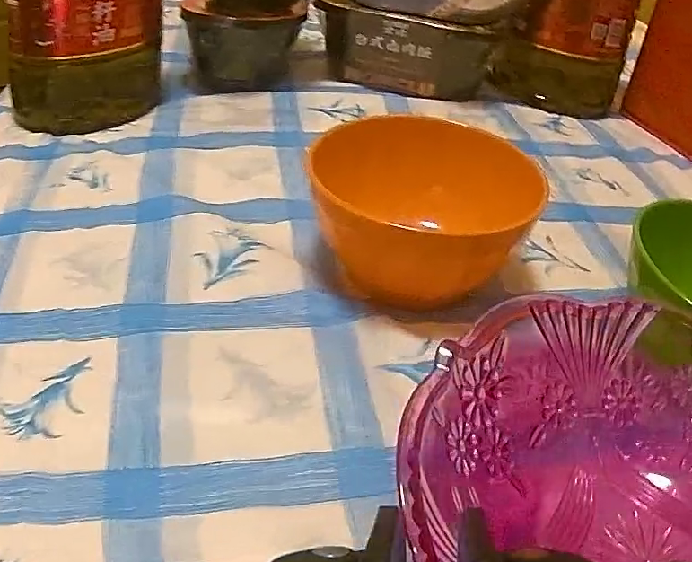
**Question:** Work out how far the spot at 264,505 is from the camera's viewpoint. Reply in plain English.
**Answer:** I'd estimate 11.4 inches.

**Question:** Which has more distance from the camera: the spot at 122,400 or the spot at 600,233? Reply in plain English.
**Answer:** Probably the spot at 600,233.

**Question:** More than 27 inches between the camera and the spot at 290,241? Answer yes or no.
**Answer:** No.

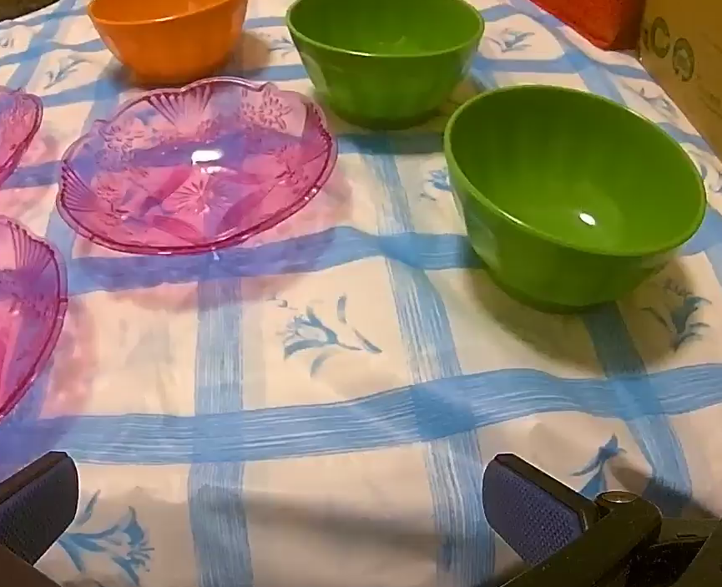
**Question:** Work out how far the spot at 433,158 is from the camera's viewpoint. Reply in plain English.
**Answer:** I'd estimate 17.2 inches.

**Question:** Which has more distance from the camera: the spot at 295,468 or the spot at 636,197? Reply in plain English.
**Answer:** Probably the spot at 636,197.

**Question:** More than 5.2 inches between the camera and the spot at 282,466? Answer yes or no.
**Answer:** Yes.

